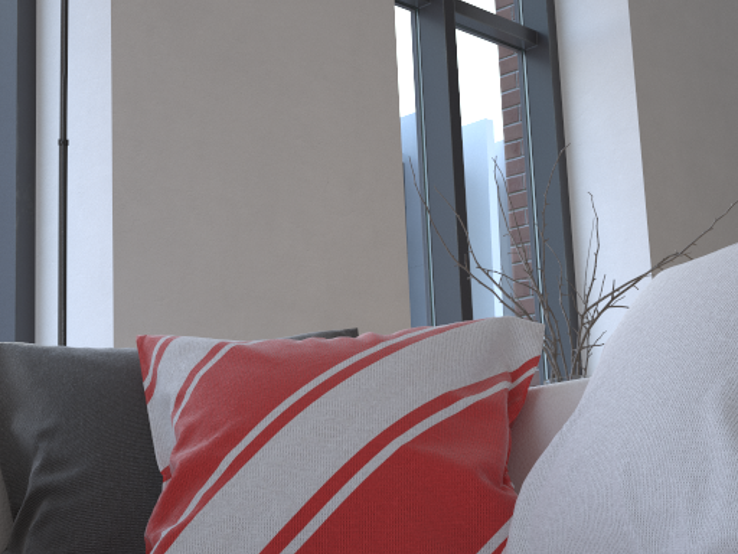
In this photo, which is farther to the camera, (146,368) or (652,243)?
(652,243)

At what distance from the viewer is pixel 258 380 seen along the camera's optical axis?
4.82ft

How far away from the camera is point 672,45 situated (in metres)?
5.04

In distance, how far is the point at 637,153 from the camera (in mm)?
4740

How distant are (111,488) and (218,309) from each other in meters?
1.65

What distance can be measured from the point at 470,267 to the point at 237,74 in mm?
1541

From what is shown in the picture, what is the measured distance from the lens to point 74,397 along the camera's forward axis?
1657 millimetres

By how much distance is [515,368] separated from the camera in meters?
1.62

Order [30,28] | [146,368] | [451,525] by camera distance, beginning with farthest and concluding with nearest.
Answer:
[30,28] → [146,368] → [451,525]

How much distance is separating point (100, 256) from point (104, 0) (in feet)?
2.07

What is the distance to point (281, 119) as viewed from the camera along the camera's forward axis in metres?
3.46

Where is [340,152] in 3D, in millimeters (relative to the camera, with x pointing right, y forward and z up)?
(-78, 3595, 349)

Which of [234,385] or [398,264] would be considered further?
[398,264]

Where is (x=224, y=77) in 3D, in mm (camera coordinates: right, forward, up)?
(-374, 3338, 516)

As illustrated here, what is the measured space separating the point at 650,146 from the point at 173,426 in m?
3.59

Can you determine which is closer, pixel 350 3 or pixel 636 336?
pixel 636 336

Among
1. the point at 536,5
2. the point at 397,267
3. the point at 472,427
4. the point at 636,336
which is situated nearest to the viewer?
the point at 636,336

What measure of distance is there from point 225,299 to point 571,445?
2061mm

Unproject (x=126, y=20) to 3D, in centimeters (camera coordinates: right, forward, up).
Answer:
(-59, 315, 62)

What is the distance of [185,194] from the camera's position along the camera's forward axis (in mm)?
3179

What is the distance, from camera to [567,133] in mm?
4991

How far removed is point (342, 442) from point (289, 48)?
90.4 inches

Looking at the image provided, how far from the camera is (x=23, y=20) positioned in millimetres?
3345
